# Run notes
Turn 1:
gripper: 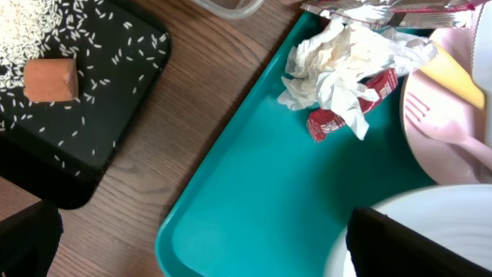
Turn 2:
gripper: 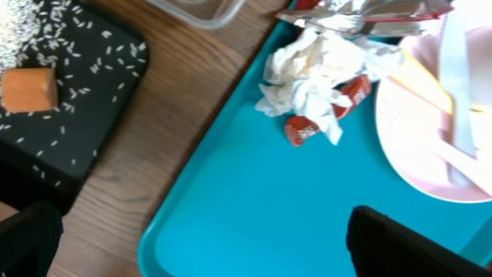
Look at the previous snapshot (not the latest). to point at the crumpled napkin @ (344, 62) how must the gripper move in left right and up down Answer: Depth aside, aligning with the crumpled napkin @ (344, 62) needs a move of 9.7 cm to the right and 0.9 cm up.
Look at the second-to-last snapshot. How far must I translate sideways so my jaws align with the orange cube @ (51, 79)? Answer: The TCP must translate sideways to align with the orange cube @ (51, 79), by 13.1 cm to the left.
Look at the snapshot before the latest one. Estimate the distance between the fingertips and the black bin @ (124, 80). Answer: Measured at the fingertips, my distance to the black bin @ (124, 80) is 20.8 cm.
